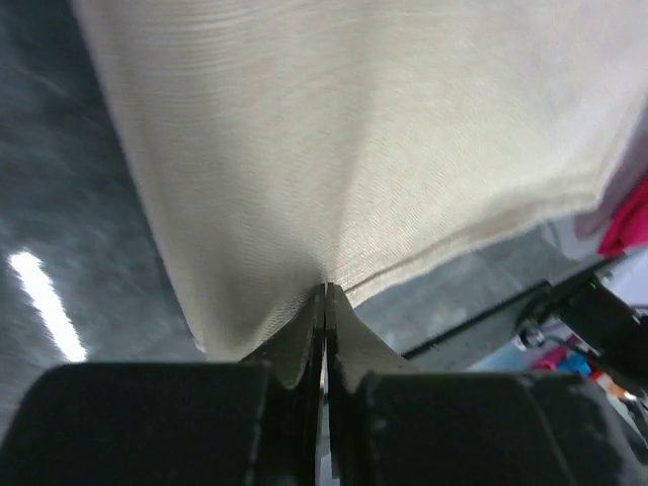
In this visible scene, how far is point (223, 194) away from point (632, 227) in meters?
0.39

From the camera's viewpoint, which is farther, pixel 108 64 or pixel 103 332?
pixel 103 332

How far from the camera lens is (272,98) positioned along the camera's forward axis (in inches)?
3.92

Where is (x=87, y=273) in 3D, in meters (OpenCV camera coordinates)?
(-0.065, 0.008, 0.105)

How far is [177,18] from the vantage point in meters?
0.08

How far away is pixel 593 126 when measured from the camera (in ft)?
0.66

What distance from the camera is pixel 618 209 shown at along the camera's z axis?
36.0cm

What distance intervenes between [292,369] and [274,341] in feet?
0.06

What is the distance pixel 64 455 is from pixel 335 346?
0.214 feet

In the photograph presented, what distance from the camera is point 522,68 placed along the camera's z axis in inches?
5.64

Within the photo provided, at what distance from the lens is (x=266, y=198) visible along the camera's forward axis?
120 millimetres

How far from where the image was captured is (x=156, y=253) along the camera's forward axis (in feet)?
0.37

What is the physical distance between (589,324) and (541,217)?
0.920 ft

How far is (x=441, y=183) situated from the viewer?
0.16 meters

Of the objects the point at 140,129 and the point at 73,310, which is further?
the point at 73,310

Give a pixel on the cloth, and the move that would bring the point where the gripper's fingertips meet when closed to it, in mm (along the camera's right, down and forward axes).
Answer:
[345, 153], offset (7, -47, -24)

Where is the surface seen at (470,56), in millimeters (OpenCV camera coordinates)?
(45, -60, 126)

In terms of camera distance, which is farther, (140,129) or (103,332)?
(103,332)
